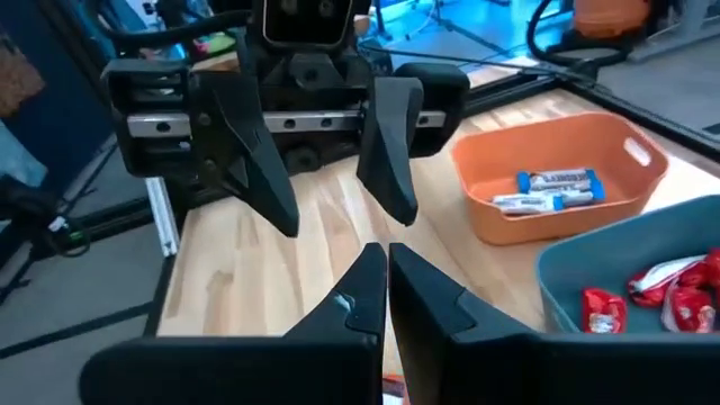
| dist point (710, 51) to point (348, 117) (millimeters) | 3064 |
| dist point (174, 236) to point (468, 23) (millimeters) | 3922 |
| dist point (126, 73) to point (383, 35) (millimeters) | 4218 |
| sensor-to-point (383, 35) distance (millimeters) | 3968 |
